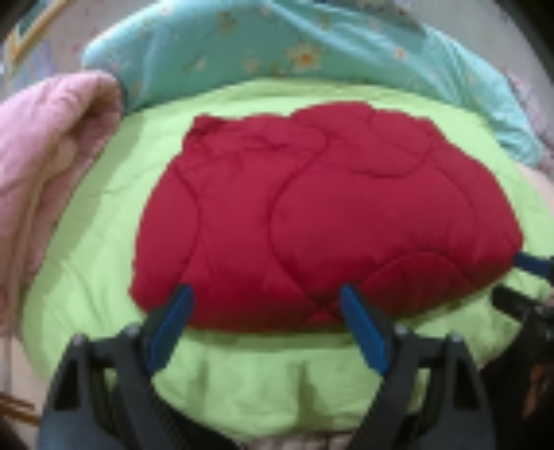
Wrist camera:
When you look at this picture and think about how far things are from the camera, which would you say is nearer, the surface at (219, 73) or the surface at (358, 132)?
The surface at (358, 132) is the nearer one.
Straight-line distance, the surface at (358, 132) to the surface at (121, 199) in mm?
About 404 mm.
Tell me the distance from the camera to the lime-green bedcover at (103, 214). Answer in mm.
Roughly 300 mm from the viewpoint.
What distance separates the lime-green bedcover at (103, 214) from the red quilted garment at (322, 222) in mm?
Around 381 mm, point to point.
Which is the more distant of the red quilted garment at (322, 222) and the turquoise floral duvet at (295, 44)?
Probably the turquoise floral duvet.
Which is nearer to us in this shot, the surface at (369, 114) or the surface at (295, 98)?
That's the surface at (369, 114).
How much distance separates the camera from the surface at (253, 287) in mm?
146 mm.
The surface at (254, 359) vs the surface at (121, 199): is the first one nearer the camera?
Yes.
